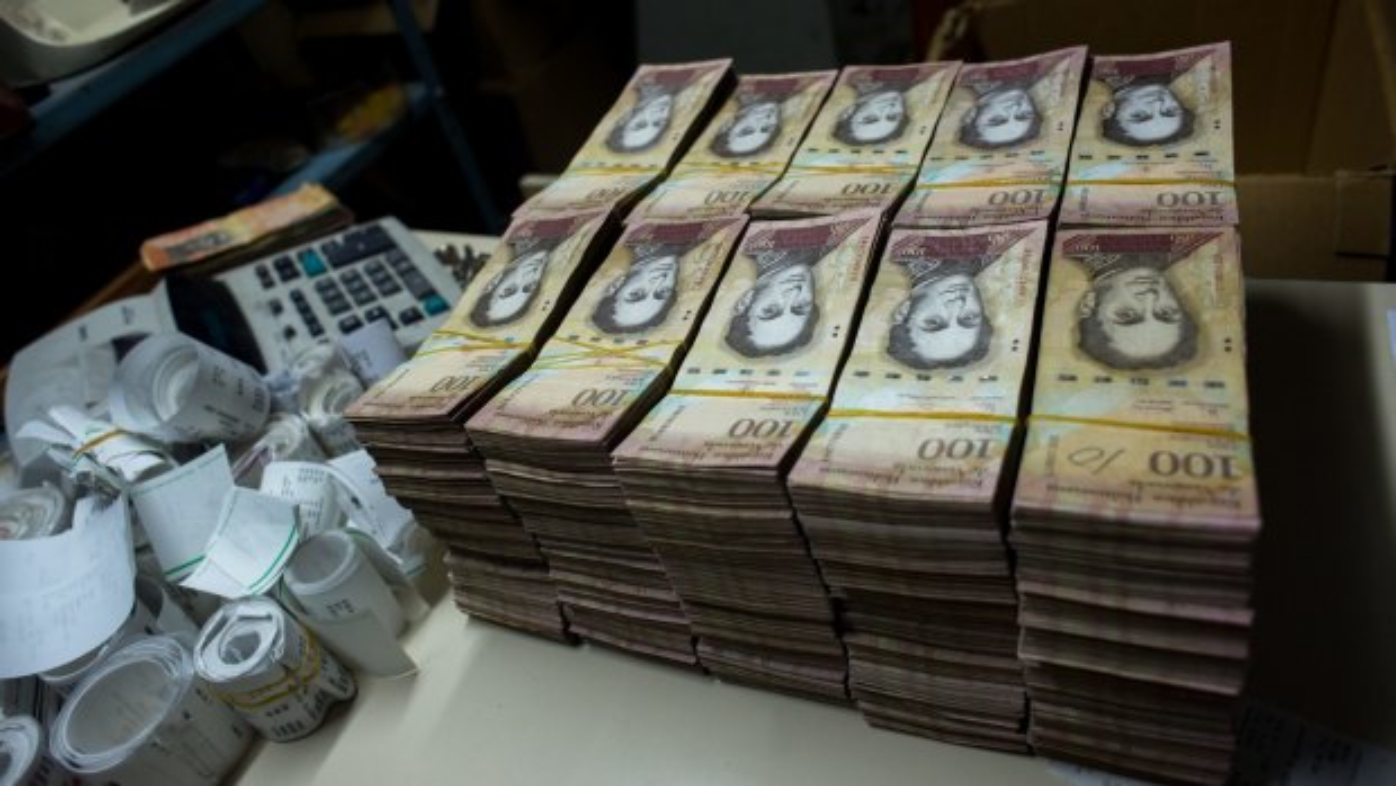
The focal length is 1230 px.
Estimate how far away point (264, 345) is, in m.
0.684
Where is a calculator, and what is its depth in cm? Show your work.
Position in the image: (341, 291)
Opposite edges: (237, 307), (451, 273)
Size in pixels = √((451 − 237)² + (307 − 273)²) = 217 px
Physical size ≈ 12.5 cm
Depth = focal length × physical size / size in pixels = 1230 × 12.5 / 217 = 70.9 cm
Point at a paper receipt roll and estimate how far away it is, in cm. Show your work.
Position in the image: (271, 670)
Opposite edges: (208, 622), (325, 710)
Size in pixels = √((325 − 208)² + (710 − 622)²) = 146 px
Physical size ≈ 5.8 cm
Depth = focal length × physical size / size in pixels = 1230 × 5.8 / 146 = 48.9 cm
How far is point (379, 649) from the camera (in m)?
0.521
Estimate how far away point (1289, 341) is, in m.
0.539
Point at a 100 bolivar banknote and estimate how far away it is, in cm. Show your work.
Position in the image: (933, 370)
Opposite edges: (872, 494), (1005, 226)
Size in pixels = √((1005 − 872)² + (494 − 226)²) = 299 px
Physical size ≈ 10.3 cm
Depth = focal length × physical size / size in pixels = 1230 × 10.3 / 299 = 42.4 cm
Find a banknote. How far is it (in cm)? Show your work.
Position in the image: (618, 334)
Opposite edges: (521, 435), (739, 217)
Size in pixels = √((739 − 521)² + (435 − 217)²) = 308 px
Physical size ≈ 12.3 cm
Depth = focal length × physical size / size in pixels = 1230 × 12.3 / 308 = 49.1 cm
